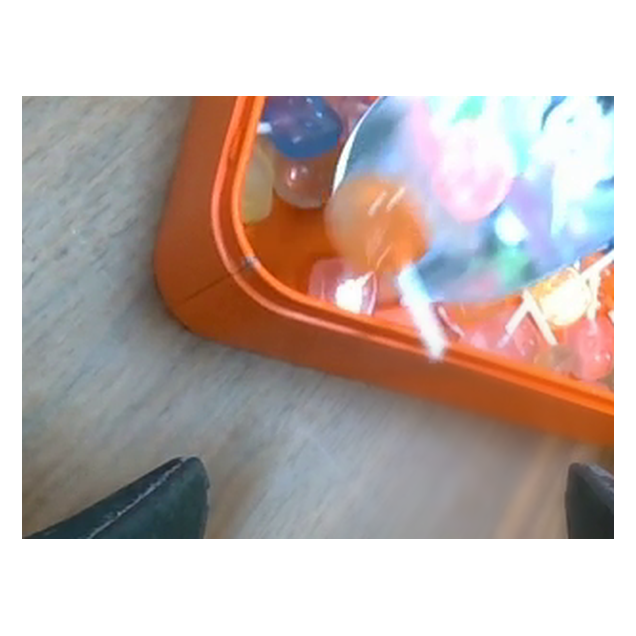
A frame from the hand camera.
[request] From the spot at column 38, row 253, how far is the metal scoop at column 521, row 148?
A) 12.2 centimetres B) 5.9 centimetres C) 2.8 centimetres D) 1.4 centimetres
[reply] A
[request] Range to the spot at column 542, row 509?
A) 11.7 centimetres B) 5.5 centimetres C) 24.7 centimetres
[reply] C
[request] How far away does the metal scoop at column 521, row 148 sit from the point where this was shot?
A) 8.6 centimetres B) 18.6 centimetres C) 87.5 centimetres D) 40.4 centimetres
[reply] B
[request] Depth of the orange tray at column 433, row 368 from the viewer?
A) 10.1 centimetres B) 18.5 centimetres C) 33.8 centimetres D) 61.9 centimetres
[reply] B
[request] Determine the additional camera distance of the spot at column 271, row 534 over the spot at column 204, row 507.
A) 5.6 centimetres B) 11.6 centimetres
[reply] A
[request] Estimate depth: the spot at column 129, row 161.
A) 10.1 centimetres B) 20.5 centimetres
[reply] B
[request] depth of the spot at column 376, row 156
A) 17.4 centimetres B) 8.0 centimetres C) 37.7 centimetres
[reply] A
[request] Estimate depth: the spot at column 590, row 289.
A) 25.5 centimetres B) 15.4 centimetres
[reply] A
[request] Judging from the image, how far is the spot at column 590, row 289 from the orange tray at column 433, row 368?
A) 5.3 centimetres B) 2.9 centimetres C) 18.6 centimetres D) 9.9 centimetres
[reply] D
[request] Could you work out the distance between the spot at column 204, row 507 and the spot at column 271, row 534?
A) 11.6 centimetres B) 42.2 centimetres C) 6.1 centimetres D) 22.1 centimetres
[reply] C
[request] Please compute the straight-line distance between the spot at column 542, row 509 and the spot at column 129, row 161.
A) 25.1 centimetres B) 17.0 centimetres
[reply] B
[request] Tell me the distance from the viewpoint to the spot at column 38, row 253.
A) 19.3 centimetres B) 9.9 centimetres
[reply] A
